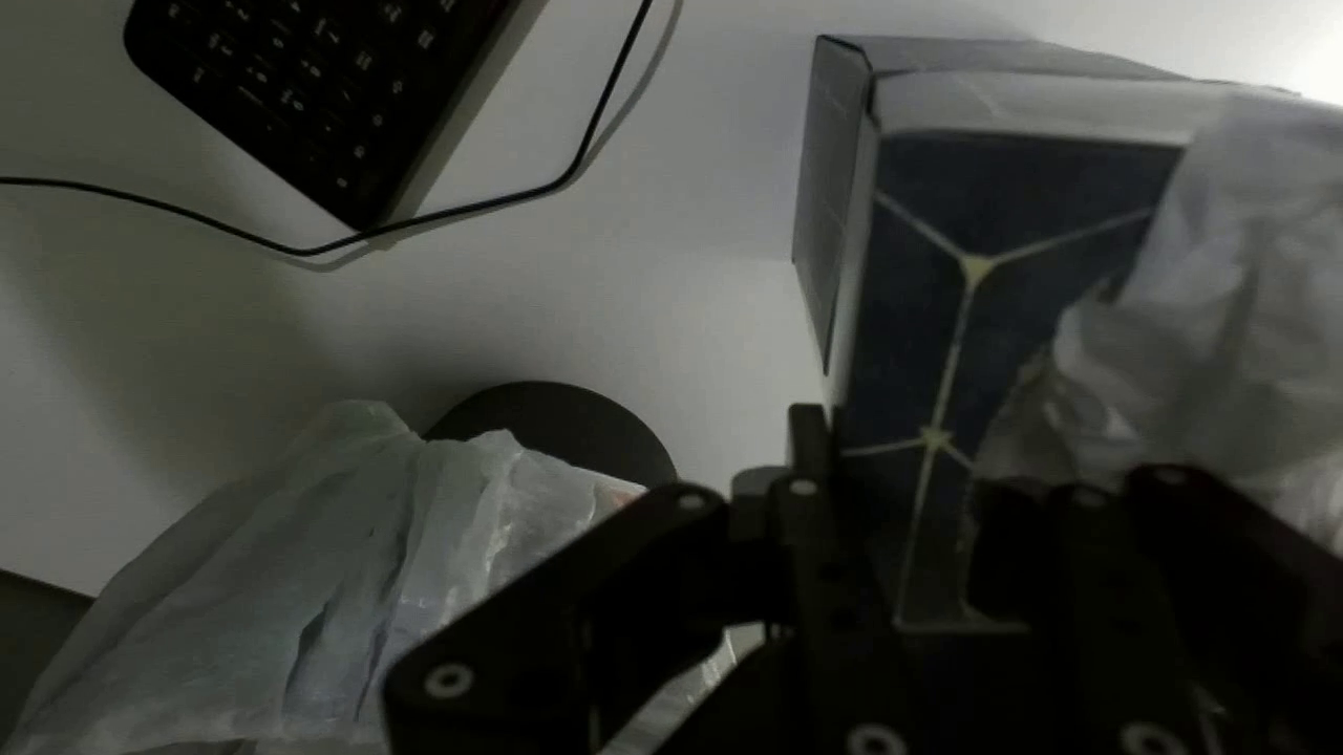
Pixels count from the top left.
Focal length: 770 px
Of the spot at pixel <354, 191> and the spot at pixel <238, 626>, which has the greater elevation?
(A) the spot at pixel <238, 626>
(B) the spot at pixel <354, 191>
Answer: (A)
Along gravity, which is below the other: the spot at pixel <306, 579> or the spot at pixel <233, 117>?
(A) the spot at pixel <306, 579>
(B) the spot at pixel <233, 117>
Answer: (B)
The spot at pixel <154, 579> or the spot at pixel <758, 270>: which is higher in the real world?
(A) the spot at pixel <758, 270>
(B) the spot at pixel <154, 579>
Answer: (B)
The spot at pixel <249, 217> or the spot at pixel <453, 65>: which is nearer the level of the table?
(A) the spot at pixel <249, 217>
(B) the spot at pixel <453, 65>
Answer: (A)
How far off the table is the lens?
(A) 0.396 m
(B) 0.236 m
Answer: (A)
